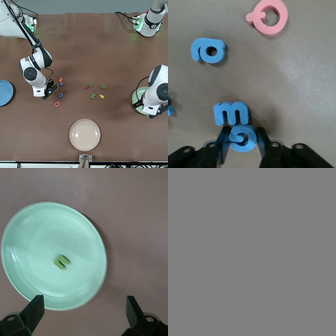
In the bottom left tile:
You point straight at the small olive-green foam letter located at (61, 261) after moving two inches left and one inch up.
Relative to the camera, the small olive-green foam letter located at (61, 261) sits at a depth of eleven inches.
